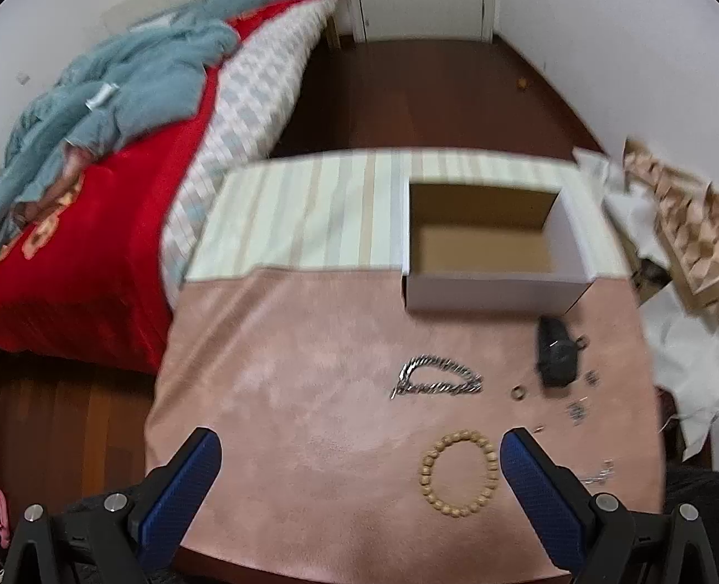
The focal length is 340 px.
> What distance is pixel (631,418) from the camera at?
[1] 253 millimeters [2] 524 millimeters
[1] 253 millimeters
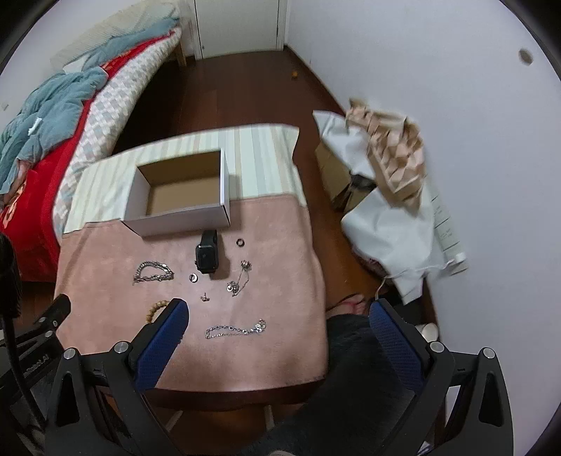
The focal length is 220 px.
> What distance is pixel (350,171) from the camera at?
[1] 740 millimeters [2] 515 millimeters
[1] 740 millimeters
